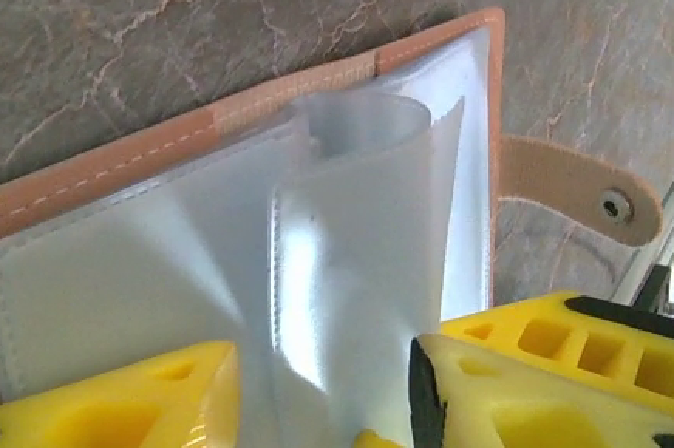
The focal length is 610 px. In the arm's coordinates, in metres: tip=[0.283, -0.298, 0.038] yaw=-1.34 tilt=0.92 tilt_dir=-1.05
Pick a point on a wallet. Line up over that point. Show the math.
Wallet: pixel (302, 220)
Going straight down, the gripper lands at: (232, 329)
Gap right in the image ≈ 0.016 m
Gap up in the image ≈ 0.016 m
Image right, in the arm's axes = (cos(yaw), sin(yaw)) = (cos(-1.34), sin(-1.34)) = (0.229, -0.973)
Image up, in the arm's axes = (-sin(yaw), cos(yaw)) = (0.973, 0.229)
Move = gap right × image right + gap up × image up = 0.016 × (0.229, -0.973) + 0.016 × (0.973, 0.229) = (0.019, -0.012) m
Goal = tip + move = (0.283, -0.298) + (0.019, -0.012) = (0.302, -0.310) m
Length of the move = √(0.019² + (-0.012)²) = 0.022 m
Lined up before the move (within 0.02 m)? 0.022 ≥ 0.02, so no
